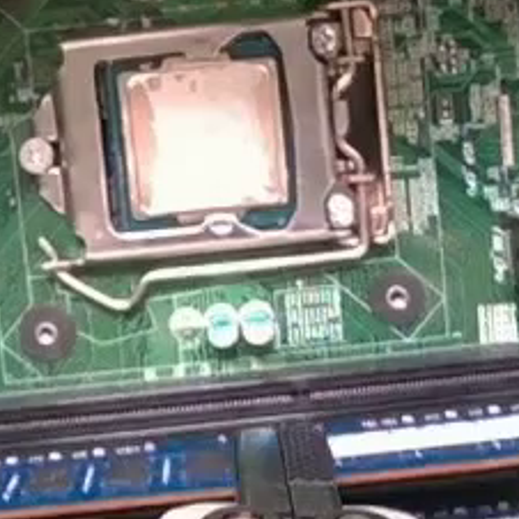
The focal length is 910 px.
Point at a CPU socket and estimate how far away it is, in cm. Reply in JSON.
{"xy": [228, 145], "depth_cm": 18.7}
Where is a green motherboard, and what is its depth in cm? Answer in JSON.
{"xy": [228, 88], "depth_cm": 18.6}
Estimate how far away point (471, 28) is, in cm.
19.0
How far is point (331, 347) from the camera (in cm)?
19.4
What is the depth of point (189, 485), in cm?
17.5
